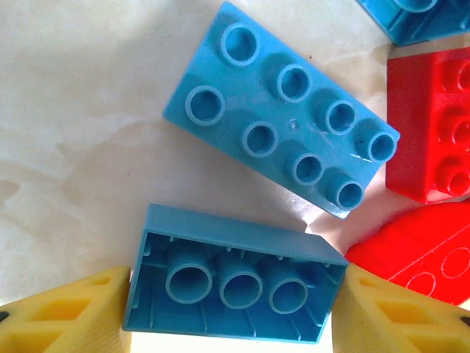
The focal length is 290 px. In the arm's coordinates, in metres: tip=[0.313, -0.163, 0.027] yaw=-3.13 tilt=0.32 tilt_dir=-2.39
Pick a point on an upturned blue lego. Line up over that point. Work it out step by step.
Upturned blue lego: at (235, 283)
Going straight down, the gripper lands at: (232, 284)
Error right in the picture ~ -0.001 m
Error up in the picture ~ 0.005 m
Picture right, in the arm's axes = (cos(yaw), sin(yaw)) = (cos(-3.13), sin(-3.13)) = (-1.000, -0.012)
Picture up, in the arm's axes = (-sin(yaw), cos(yaw)) = (0.012, -1.000)
Move = error right * picture right + error up * picture up = -0.001 * (-1.000, -0.012) + 0.005 * (0.012, -1.000) = (0.001, -0.005) m
Goal = tip + move = (0.313, -0.163) + (0.001, -0.005) = (0.314, -0.168) m
Distance to move = sqrt(0.001**2 + (-0.005)**2) = 0.005 m
Lined up before moving (within 0.02 m)? 0.005 < 0.02, so yes
